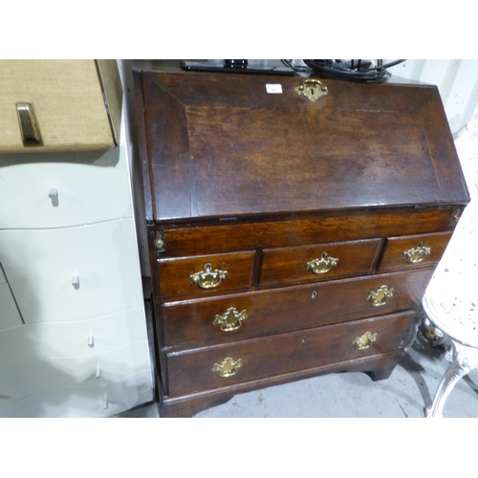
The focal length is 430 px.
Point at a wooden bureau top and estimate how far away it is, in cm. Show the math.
Pixel: (289, 145)
Endpoints: (140, 140), (455, 151)
Span in pixels = sqrt((455 - 140)**2 + (151 - 140)**2) = 315 px
Real span ~ 86.0 cm
Distance = focal length * real span / span in pixels = 430 * 86.0 / 315 = 117.4 cm
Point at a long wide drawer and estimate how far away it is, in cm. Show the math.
Pixel: (290, 309)
Endpoints: (162, 328), (425, 286)
Span in pixels = sqrt((425 - 162)**2 + (328 - 286)**2) = 266 px
Real span ~ 84.1 cm
Distance = focal length * real span / span in pixels = 430 * 84.1 / 266 = 136.0 cm
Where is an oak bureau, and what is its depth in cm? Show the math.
Pixel: (288, 225)
Endpoints: (167, 414), (388, 81)
Span in pixels = sqrt((388 - 167)**2 + (414 - 81)**2) = 400 px
Real span ~ 114.5 cm
Distance = focal length * real span / span in pixels = 430 * 114.5 / 400 = 123.1 cm
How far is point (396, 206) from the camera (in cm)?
119.8
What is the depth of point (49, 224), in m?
1.061
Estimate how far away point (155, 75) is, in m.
1.114
